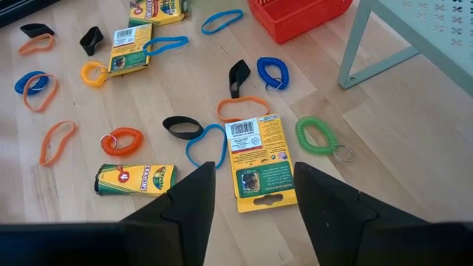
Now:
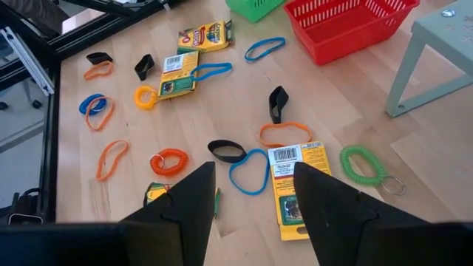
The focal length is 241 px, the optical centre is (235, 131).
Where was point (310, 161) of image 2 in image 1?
[267, 134]
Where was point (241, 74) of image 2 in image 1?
[198, 49]
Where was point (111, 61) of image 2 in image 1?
[52, 34]
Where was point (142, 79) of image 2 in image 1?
[89, 54]
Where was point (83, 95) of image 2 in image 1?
[19, 73]
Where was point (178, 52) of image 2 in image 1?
[130, 24]
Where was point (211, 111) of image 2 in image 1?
[167, 87]
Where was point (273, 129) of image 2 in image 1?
[231, 104]
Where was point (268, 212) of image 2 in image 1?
[226, 186]
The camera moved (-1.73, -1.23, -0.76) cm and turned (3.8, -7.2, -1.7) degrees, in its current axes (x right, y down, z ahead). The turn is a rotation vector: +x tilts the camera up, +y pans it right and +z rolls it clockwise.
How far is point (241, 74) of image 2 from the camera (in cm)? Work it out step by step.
Same point in image 1: (198, 49)
Lens distortion: small
Corrected for the turn = (198, 49) rotated by (-3.8, 7.2, 1.7) degrees = (231, 67)
Disparity in x = 231 − 241 = -10 px
Pixels from centre = 231 − 235 = -4 px
Depth = (focal length × move right − pixels from centre × move ahead) ÷ disparity = (241 × (-1.73) − (-4) × (-0.76)) ÷ (-10) = (-416.93 − 3.04) ÷ (-10) = -419.97 ÷ (-10) = 42.0 cm
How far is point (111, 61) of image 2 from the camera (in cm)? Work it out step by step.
Same point in image 1: (52, 34)
Lens distortion: small
Corrected for the turn = (52, 34) rotated by (-3.8, 7.2, 1.7) degrees = (102, 55)
Disparity in x = 102 − 111 = -9 px, too small to triangulate
Depth by eye ≈ 52.7 cm
